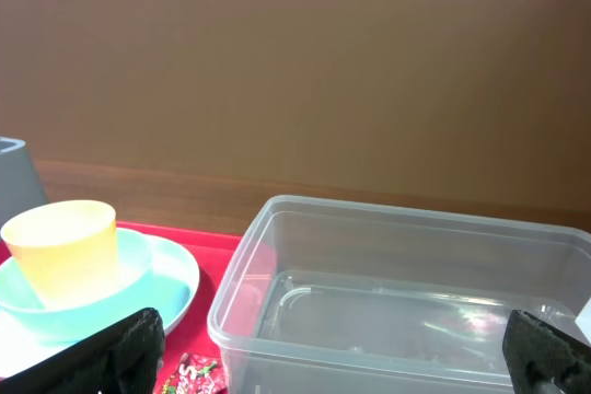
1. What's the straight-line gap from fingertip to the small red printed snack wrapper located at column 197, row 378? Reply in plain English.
Distance from the fingertips to the small red printed snack wrapper located at column 197, row 378: 0.221 metres.
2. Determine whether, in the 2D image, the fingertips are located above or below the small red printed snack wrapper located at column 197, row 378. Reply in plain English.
The fingertips appear above the small red printed snack wrapper located at column 197, row 378 in the 2D image.
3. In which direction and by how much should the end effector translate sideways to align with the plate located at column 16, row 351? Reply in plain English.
To be in line with the plate located at column 16, row 351, the fingertips should slide 0.250 metres left.
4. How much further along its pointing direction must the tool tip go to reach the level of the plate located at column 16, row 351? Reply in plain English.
To be level with the plate located at column 16, row 351, the gripper must still advance 0.128 metres.
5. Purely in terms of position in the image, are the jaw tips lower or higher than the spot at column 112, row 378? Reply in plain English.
In the image, the jaw tips appear higher than the spot at column 112, row 378.
